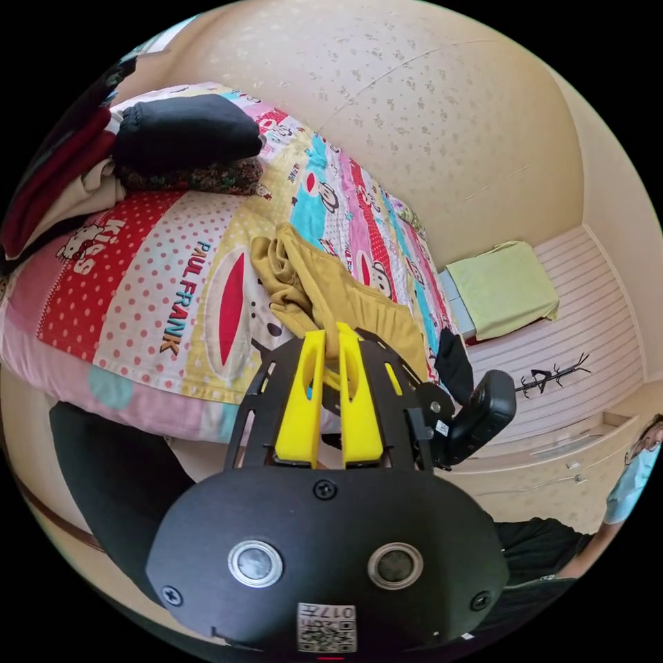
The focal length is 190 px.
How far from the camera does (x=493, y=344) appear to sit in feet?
6.615

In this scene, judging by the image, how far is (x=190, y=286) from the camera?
209 mm

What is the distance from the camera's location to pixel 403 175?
1180 millimetres

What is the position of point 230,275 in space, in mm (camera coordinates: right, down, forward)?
(-156, -93, 258)

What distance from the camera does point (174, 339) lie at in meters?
0.181

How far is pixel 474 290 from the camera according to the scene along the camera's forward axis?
6.125ft

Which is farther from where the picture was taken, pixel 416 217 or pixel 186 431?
pixel 416 217

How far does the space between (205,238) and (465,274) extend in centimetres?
253.6

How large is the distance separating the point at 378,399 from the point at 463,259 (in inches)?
106.07

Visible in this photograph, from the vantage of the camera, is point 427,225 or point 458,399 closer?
point 458,399

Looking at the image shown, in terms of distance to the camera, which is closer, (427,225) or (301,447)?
(301,447)

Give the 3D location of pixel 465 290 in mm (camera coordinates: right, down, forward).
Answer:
(1524, -549, 1936)

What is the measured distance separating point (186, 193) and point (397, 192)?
1.666 metres

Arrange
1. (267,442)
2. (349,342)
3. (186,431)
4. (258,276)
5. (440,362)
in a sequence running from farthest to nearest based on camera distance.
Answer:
(440,362) → (258,276) → (186,431) → (349,342) → (267,442)

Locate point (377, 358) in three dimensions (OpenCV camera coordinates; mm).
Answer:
(23, 11, 101)

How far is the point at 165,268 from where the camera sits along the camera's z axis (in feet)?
0.616

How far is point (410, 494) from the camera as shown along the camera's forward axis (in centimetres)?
4.3

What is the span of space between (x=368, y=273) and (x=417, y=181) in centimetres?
139.5

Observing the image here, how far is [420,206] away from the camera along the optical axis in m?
1.433

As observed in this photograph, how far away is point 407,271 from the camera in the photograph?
0.852 m

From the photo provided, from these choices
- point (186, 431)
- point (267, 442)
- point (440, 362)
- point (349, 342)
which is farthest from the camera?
point (440, 362)

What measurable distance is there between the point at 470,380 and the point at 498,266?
1.915 meters

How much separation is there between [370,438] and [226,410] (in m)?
0.213
